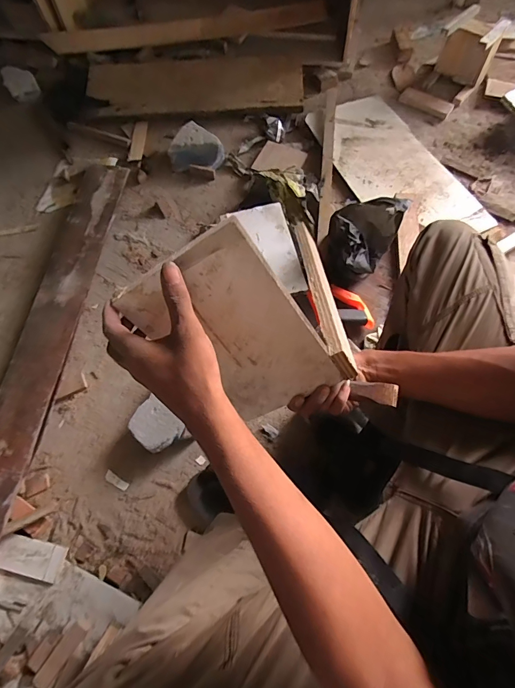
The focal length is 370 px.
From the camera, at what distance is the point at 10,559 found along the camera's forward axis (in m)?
0.68

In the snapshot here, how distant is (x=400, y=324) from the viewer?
590 mm

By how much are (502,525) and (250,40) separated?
1.41 metres

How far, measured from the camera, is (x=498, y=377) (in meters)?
0.41

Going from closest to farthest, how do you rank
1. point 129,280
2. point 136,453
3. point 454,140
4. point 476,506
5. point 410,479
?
1. point 476,506
2. point 410,479
3. point 136,453
4. point 129,280
5. point 454,140

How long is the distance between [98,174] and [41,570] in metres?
0.94

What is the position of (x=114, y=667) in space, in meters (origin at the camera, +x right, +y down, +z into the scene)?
(-0.142, 0.321, 0.367)

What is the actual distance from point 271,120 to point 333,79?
0.889 feet

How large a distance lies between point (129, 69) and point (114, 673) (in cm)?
142.7

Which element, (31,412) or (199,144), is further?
(199,144)

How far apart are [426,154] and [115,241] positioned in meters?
0.87

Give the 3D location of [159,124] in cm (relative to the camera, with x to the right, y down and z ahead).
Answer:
(-29.0, -64.8, 109.3)

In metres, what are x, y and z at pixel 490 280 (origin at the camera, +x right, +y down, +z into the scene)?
(0.322, -0.088, 0.511)

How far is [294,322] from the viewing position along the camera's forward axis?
39.3 cm

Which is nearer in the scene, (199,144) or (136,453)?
(136,453)

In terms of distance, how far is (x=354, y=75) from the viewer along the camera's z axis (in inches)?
45.29

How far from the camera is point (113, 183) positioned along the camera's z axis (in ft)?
3.25

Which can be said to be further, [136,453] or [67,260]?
[67,260]

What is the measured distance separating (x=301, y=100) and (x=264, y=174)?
1.098 feet

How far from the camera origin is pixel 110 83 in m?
1.12

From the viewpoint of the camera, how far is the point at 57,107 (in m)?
1.14

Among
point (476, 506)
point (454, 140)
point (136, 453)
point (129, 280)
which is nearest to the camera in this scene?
point (476, 506)

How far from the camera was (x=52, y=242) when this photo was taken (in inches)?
37.51
